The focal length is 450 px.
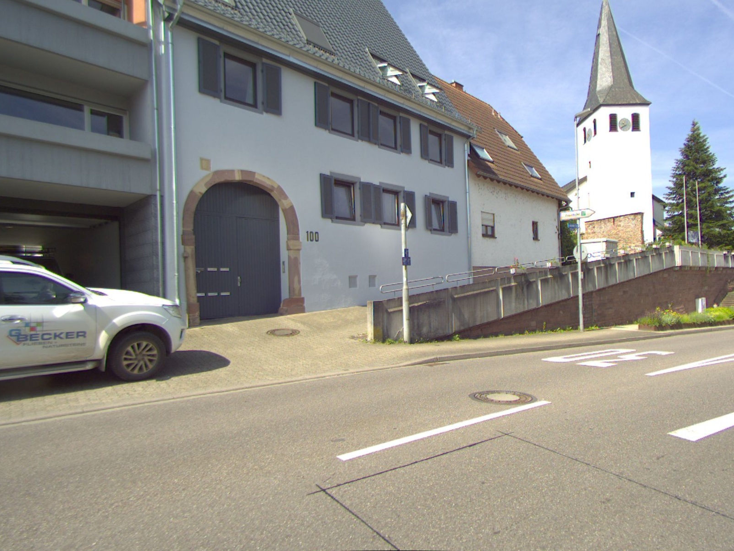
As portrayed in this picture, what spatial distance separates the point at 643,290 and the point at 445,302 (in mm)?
17648

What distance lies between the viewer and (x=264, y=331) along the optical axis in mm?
11162

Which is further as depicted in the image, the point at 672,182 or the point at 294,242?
the point at 672,182

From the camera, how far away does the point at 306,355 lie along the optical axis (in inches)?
360

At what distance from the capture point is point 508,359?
9.04 metres

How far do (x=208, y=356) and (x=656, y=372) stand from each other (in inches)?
315

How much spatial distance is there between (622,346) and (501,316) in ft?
13.0

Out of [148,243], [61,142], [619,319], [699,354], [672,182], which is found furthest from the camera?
[672,182]

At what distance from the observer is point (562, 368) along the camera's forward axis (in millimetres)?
7742

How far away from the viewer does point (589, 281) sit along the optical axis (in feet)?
61.9

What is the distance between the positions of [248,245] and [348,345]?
207 inches

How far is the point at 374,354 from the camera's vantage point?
9240 mm

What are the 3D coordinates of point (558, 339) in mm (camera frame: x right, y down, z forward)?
(5524, 1755, 12631)

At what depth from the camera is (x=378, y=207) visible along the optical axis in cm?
1636

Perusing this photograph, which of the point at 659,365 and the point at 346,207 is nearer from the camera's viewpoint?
the point at 659,365

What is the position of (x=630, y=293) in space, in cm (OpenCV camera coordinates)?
(1374, 89, 2266)

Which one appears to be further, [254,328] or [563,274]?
[563,274]

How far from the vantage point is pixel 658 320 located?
1821 cm

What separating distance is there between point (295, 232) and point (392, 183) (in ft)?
15.9

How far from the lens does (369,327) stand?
10669 millimetres

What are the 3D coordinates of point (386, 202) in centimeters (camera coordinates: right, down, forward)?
(78, -267, 1725)

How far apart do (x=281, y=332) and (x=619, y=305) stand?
59.3ft

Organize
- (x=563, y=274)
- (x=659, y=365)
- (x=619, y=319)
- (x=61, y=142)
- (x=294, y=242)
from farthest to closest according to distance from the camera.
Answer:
(x=619, y=319) > (x=563, y=274) > (x=294, y=242) > (x=61, y=142) > (x=659, y=365)
